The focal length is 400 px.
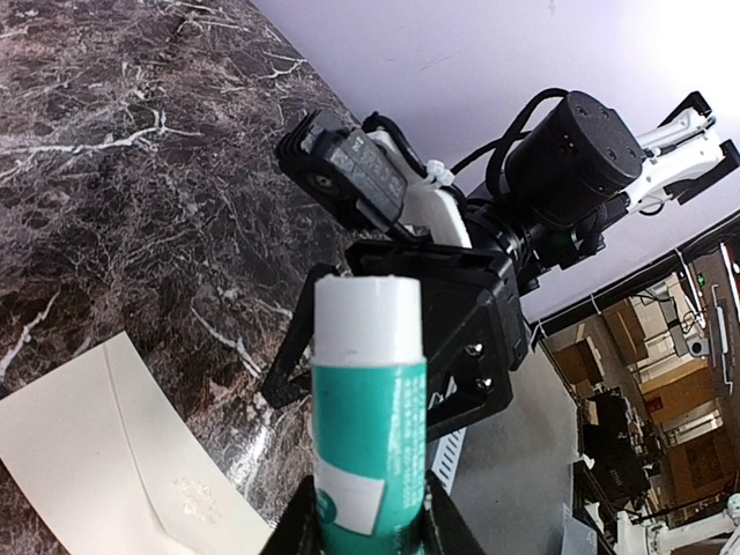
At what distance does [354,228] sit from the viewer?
0.581ft

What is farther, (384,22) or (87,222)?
(384,22)

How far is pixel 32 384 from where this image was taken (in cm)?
16.1

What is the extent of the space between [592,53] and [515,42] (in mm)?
137

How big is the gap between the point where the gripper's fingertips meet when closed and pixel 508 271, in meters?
0.11

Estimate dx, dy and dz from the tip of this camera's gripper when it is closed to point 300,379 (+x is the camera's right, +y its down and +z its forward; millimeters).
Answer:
(-34, -1, 110)

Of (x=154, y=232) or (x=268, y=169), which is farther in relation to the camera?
(x=268, y=169)

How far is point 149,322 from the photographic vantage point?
0.781ft

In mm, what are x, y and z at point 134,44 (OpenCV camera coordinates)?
(-245, -255, 331)

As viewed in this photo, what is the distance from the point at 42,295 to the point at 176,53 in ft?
1.09

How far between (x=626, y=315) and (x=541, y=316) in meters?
4.67

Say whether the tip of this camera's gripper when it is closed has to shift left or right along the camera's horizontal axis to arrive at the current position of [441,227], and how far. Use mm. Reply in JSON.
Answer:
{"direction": "right", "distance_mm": 36}

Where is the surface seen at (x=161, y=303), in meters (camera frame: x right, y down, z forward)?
(-0.137, 0.017, 0.250)

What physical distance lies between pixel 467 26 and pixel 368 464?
71.3 centimetres

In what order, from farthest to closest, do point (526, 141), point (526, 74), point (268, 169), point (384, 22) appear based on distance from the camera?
1. point (384, 22)
2. point (526, 74)
3. point (268, 169)
4. point (526, 141)

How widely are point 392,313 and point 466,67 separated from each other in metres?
0.68

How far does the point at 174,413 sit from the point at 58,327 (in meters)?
0.09

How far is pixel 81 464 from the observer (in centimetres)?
16.2

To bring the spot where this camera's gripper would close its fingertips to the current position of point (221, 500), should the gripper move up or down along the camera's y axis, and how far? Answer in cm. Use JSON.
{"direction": "down", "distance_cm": 8.4}

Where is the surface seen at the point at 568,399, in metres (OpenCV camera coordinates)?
(0.476, 0.274, 0.794)

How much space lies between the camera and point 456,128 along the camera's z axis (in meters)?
0.67

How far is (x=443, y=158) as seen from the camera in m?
0.70

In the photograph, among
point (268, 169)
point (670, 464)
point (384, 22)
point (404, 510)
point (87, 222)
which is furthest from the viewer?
point (670, 464)

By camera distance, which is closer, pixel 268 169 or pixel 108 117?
pixel 108 117

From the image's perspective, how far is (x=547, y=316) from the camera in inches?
30.20

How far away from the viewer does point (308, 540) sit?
6.2 cm

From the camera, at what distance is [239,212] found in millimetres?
347
